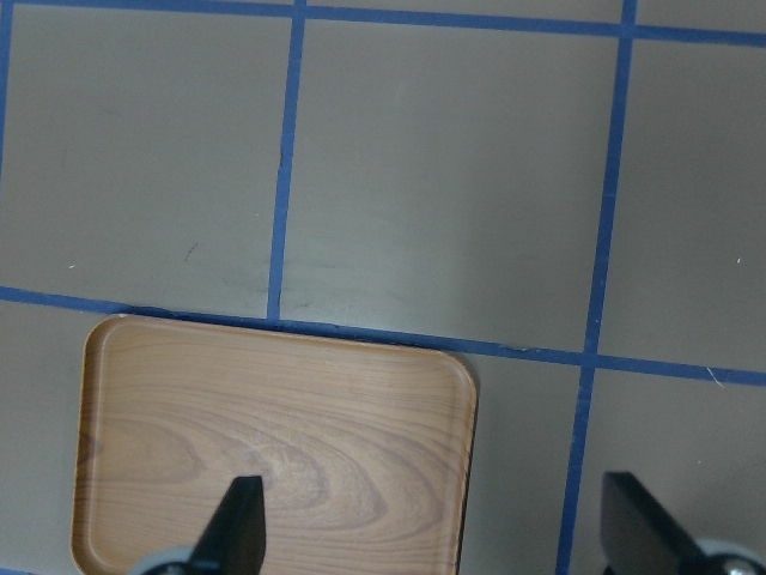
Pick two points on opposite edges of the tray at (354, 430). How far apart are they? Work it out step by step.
Physical size: about 31.6 cm
Opposite edges: (79, 443), (467, 470)
Apparent size = sqrt((467 - 79)^2 + (470 - 443)^2) = 389 px
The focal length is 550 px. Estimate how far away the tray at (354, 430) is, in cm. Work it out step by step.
Depth = focal length * physical size / apparent size = 550 * 31.6 / 389 = 44.7 cm
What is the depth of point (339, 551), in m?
0.441
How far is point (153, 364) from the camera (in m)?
0.449
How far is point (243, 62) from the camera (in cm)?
43.3
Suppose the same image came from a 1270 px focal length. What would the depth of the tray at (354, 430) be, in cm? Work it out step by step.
Depth = focal length * physical size / apparent size = 1270 * 31.6 / 389 = 103.2 cm
